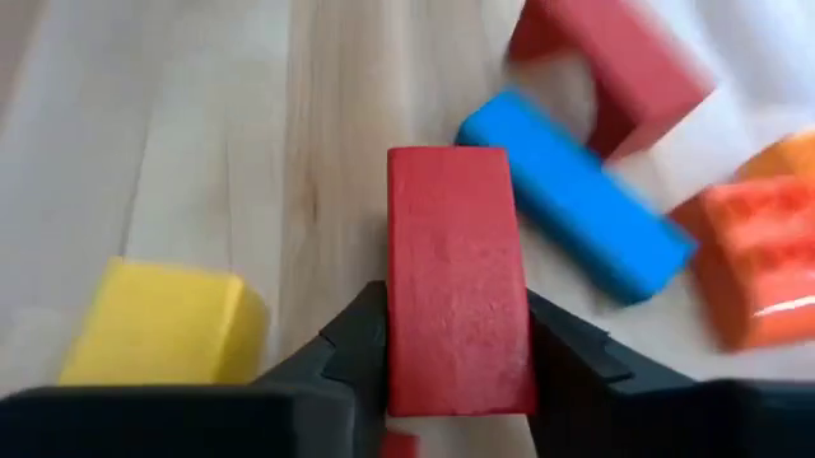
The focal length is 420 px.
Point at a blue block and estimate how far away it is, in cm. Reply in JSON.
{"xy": [627, 246], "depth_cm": 11.7}
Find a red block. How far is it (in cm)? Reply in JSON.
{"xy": [460, 354], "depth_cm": 8.1}
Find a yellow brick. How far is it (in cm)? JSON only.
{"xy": [173, 331], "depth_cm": 8.4}
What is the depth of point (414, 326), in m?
0.083
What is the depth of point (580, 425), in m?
0.067
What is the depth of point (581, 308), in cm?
12.5
